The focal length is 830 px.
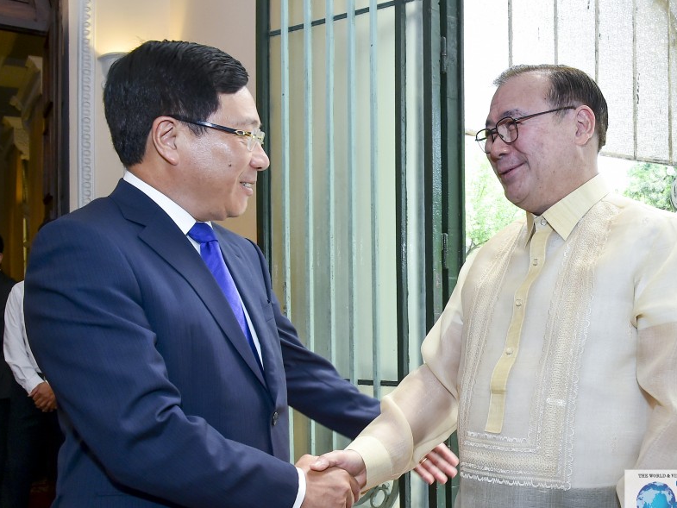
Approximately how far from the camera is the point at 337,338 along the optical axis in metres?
3.48

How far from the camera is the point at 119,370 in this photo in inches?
60.6

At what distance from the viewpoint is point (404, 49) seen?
3157mm

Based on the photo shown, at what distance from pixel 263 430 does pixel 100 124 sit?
3410 millimetres

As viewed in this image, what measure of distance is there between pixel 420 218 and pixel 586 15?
68.8 inches

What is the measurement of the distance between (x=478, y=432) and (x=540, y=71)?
786 millimetres

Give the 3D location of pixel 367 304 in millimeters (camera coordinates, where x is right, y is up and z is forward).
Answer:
(120, -208, 3399)

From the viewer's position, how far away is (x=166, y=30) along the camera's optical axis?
4.96m

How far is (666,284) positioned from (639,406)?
237 millimetres

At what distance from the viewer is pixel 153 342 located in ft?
5.21

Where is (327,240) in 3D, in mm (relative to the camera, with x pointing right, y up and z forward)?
(-47, 58, 3501)

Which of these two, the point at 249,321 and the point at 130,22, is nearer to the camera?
the point at 249,321

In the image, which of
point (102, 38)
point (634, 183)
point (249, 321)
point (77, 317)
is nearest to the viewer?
point (77, 317)

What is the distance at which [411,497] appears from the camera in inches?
125

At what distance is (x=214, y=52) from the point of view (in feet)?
5.97

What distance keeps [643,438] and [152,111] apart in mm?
1183

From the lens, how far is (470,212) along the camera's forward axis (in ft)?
30.1

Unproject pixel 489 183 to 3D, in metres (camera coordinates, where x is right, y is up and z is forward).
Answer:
(1.66, 0.78, 9.11)

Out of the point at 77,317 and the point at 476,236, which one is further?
the point at 476,236

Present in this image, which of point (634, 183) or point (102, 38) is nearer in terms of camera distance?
point (102, 38)

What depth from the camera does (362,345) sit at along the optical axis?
341 cm

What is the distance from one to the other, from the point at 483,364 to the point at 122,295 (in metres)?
0.74

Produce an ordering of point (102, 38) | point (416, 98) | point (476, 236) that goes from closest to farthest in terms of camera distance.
point (416, 98) → point (102, 38) → point (476, 236)
